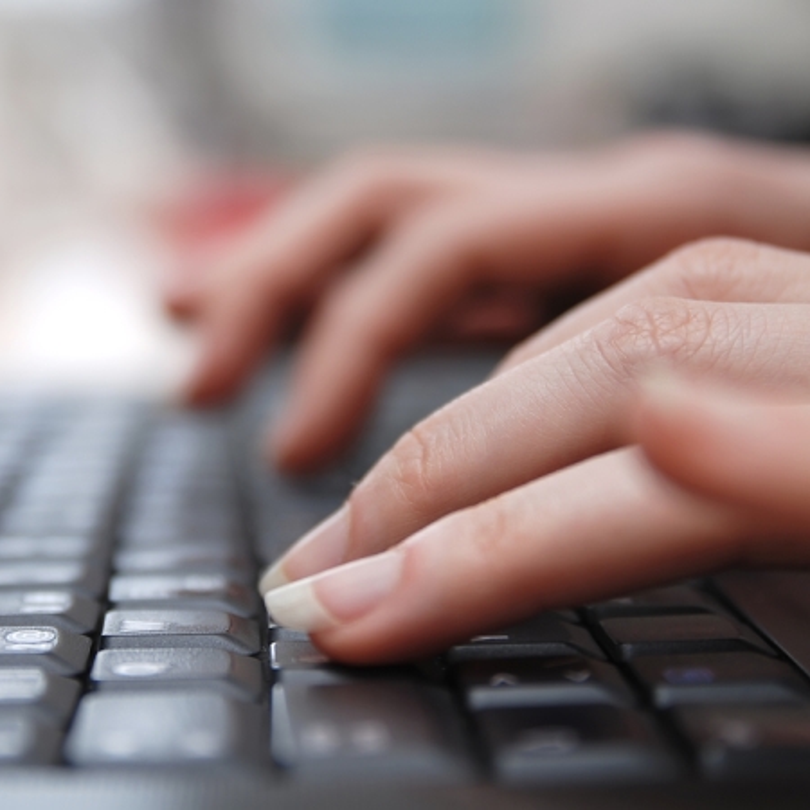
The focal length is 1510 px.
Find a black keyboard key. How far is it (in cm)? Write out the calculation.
Pixel: (575, 746)
Edge pixels: (483, 738), (674, 756)
Apparent span = sqrt((674 - 483)**2 + (756 - 738)**2) = 192 px
True span ~ 1.6 cm
Depth = focal length * true span / apparent span = 1510 * 1.6 / 192 = 12.6 cm
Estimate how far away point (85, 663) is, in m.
0.142
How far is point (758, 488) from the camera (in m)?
0.130
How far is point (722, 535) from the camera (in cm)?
13.7
